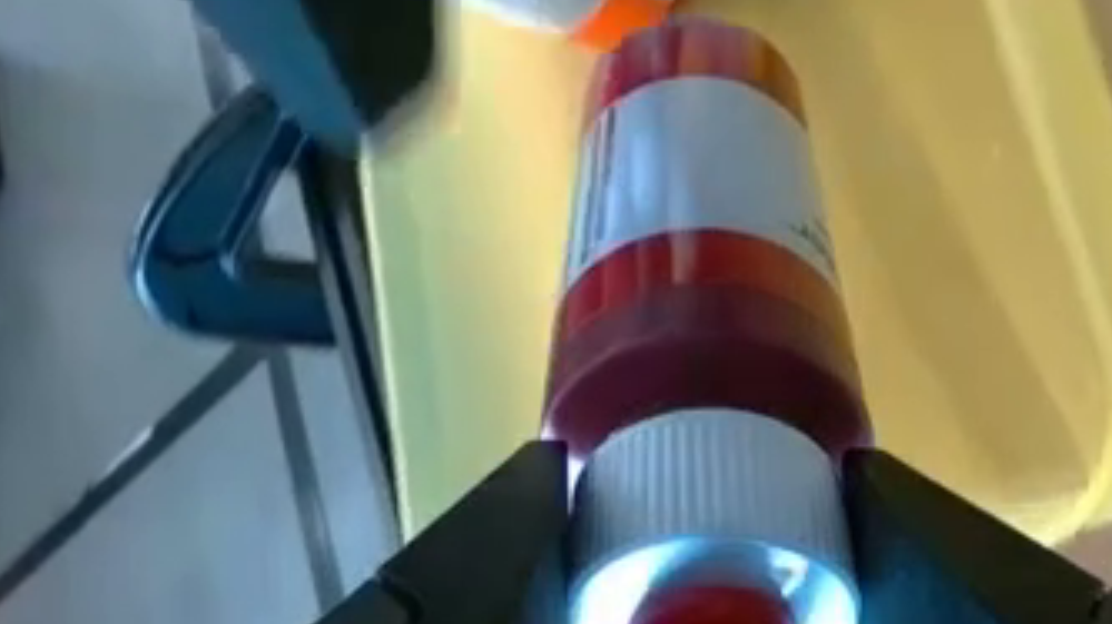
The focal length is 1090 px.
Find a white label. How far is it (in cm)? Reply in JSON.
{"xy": [699, 158], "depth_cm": 13.2}
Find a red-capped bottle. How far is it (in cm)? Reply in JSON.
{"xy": [706, 408], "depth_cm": 10.6}
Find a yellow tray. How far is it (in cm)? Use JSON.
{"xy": [1010, 291], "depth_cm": 19.2}
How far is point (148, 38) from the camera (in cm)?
242.0
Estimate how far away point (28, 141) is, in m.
2.86
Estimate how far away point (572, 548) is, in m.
0.10
